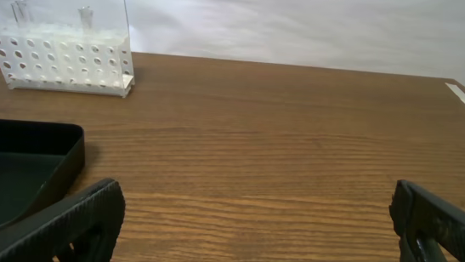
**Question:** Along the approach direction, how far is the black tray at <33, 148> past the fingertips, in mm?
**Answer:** 158

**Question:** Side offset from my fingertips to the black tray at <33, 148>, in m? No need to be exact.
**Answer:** left by 0.27

